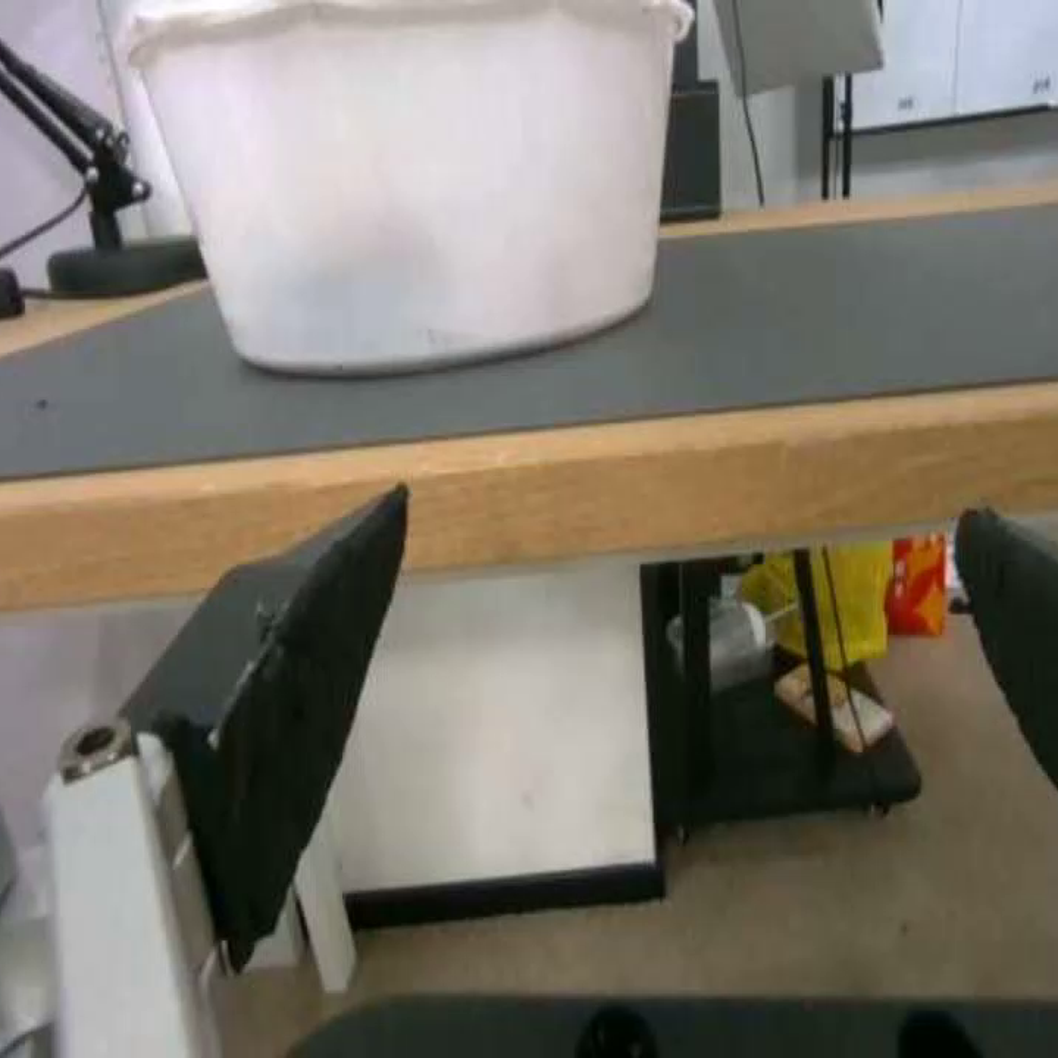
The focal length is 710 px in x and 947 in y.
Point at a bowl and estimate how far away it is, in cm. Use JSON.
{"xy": [419, 178], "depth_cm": 23.4}
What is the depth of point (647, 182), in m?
0.30
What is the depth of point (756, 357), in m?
0.25
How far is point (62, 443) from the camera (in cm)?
23.2
